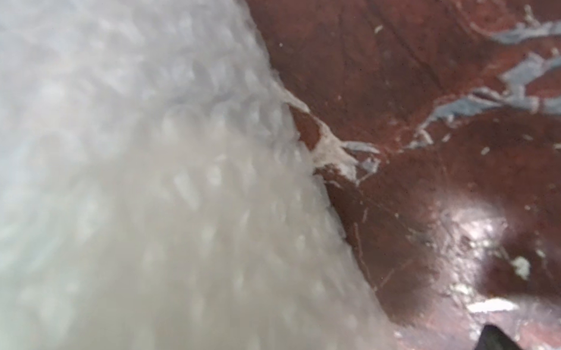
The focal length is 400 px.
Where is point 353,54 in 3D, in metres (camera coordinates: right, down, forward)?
(0.018, -0.028, 0.095)

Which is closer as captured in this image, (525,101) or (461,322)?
(525,101)

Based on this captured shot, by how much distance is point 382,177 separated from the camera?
10.7 centimetres

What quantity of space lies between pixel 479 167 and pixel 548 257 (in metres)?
0.026

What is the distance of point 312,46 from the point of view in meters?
0.099

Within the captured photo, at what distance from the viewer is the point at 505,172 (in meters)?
0.092

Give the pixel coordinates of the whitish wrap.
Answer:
[33,137]

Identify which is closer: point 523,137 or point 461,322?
point 523,137

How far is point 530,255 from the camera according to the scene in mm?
98

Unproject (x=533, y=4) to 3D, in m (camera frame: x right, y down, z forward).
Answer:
(0.051, -0.032, 0.075)

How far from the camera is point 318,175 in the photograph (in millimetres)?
115

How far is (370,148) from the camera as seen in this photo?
10.5cm

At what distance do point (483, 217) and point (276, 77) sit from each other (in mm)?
62

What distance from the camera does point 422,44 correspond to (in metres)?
0.087

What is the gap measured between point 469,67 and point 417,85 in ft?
0.039

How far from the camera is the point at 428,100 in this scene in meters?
0.092

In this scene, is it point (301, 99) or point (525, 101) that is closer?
point (525, 101)
